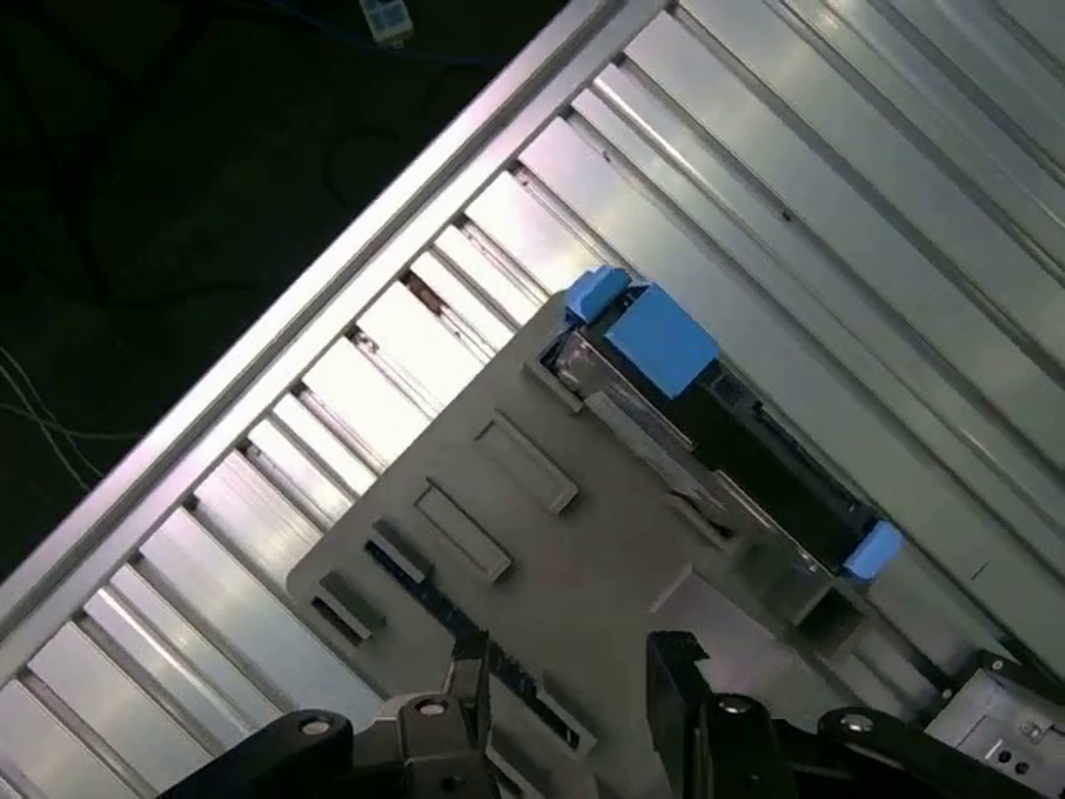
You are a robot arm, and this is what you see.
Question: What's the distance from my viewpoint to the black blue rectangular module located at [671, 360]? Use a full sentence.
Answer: As far as I can tell, the black blue rectangular module located at [671, 360] is 17.9 centimeters from the camera.

